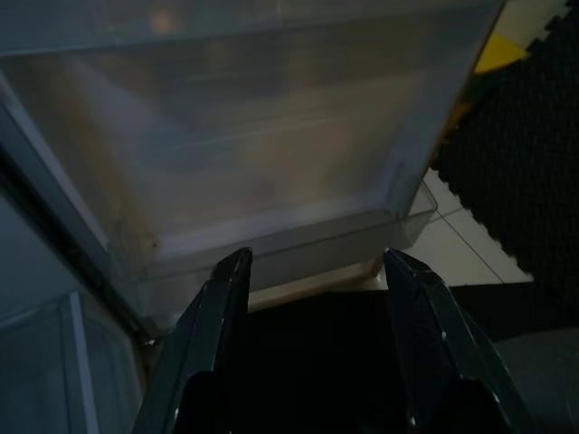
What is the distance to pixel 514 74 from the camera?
0.935 m

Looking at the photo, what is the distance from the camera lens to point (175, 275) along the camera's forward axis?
44.6 cm

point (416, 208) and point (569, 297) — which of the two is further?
point (569, 297)

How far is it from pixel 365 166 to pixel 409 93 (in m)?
0.118

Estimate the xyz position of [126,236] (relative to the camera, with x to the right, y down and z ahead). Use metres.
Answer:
(-0.202, 0.022, 0.452)

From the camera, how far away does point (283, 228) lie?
54.7cm

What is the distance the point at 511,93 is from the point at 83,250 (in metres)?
1.040

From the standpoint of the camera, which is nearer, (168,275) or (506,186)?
(168,275)

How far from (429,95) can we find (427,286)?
1.409ft

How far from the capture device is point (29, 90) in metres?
0.287

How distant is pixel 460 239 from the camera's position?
3.095 feet

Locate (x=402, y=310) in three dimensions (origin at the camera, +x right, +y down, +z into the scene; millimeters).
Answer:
(30, 24, 95)

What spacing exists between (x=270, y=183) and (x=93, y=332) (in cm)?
33.4

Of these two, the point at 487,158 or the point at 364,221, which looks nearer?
the point at 364,221

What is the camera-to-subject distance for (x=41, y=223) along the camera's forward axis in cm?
40.3

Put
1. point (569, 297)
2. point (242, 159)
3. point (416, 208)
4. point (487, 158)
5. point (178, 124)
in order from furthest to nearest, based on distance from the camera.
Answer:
point (487, 158) > point (569, 297) > point (416, 208) > point (242, 159) > point (178, 124)

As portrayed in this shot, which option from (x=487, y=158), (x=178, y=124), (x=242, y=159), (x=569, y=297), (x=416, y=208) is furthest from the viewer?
(x=487, y=158)

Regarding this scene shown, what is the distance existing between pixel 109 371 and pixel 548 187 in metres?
1.004

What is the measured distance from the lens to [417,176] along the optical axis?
51.8 centimetres

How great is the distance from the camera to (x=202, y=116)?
38.0 centimetres

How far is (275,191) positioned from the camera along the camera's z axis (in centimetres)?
50.3

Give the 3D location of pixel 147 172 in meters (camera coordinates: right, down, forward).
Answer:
(-0.161, -0.053, 0.416)

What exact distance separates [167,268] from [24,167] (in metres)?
0.221
